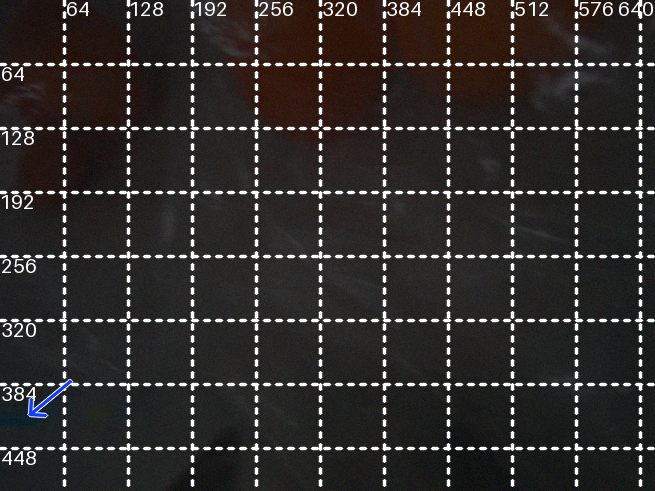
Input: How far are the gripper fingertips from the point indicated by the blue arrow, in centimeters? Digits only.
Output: 23.6
